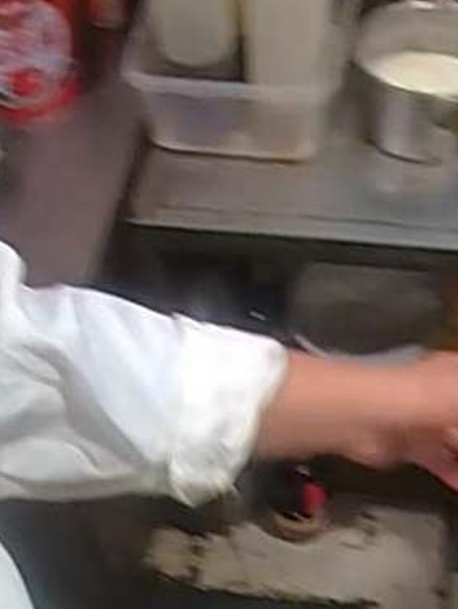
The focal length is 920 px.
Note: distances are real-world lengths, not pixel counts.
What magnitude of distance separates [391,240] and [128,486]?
0.50 meters

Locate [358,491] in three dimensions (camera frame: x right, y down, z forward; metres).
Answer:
(0.228, 0.328, 1.587)

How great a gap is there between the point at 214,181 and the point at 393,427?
0.48 metres

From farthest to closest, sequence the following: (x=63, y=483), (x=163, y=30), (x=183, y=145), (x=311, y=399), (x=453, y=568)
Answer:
(x=453, y=568), (x=183, y=145), (x=163, y=30), (x=311, y=399), (x=63, y=483)

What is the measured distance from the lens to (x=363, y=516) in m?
1.57

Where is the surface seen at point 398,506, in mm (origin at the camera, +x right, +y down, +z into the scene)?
(296, 352, 1573)

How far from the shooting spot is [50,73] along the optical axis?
3.305ft

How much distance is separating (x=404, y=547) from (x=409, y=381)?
3.561 feet

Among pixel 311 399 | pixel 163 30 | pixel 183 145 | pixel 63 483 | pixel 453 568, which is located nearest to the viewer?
pixel 63 483

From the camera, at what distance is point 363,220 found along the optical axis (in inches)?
36.80

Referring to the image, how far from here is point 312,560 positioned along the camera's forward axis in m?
1.53

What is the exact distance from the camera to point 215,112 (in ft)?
3.10

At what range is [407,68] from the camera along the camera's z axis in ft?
3.37

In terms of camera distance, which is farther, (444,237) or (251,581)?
(251,581)

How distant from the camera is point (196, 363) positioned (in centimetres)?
50.6

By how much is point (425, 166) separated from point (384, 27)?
0.17 m

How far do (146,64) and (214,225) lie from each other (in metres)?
0.17

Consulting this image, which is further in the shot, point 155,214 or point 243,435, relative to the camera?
point 155,214

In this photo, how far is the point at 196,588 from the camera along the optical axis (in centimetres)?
151.4

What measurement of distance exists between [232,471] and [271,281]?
50.5 cm

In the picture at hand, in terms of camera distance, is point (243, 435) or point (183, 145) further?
point (183, 145)

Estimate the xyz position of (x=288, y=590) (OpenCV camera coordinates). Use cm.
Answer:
(10.1, 48.2, 150.8)

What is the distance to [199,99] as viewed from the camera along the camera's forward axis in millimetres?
932
